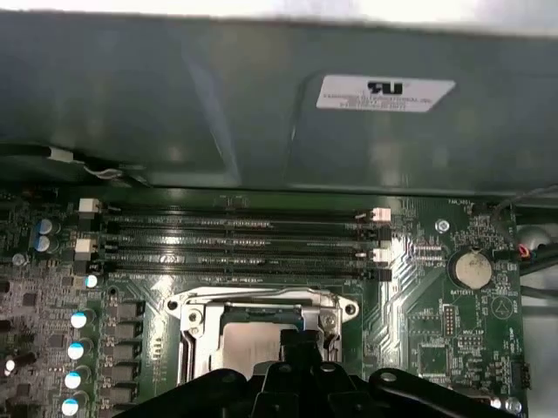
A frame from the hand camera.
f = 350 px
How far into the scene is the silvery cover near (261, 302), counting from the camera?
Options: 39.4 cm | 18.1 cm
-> 18.1 cm
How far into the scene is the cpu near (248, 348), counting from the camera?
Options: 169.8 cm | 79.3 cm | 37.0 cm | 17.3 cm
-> 17.3 cm
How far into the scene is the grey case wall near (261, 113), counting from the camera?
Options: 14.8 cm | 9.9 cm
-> 9.9 cm
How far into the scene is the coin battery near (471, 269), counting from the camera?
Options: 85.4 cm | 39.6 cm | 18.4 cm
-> 18.4 cm
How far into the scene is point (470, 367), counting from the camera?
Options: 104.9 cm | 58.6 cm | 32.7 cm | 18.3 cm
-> 18.3 cm
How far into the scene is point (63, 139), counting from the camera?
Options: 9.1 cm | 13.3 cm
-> 13.3 cm
